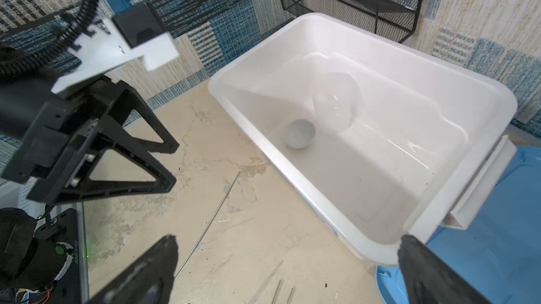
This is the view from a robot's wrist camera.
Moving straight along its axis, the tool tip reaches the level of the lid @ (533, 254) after 12.3 cm.
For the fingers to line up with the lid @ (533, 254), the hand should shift 31.5 cm right.
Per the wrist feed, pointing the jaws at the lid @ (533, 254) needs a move down.
